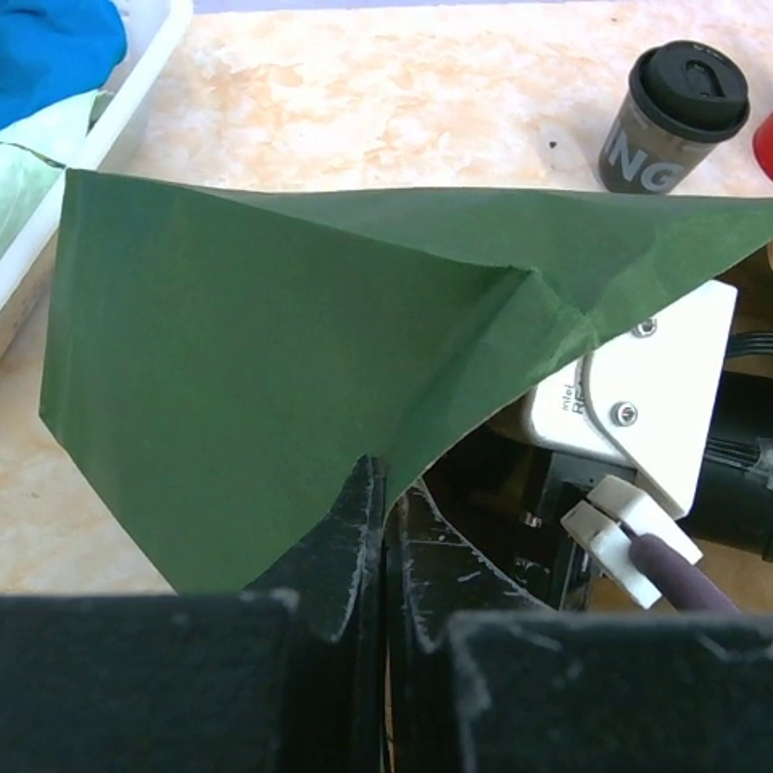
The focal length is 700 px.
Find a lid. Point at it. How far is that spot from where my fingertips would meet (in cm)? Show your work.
Where the fingertips would meet: at (386, 477), depth ~ 14.9 cm
Lid: at (690, 89), depth ~ 47.6 cm
Ahead = object depth - fingertip depth = 47.6 - 14.9 = 32.7 cm
Right of the fingertips ~ 20.9 cm
Down from the fingertips ~ -22.4 cm
Distance = sqrt(ahead**2 + right**2 + down**2) = sqrt(32.7**2 + 20.9**2 + (-22.4)**2) = 44.8 cm
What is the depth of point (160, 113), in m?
0.524
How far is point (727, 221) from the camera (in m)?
0.135
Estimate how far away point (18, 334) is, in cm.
42.4
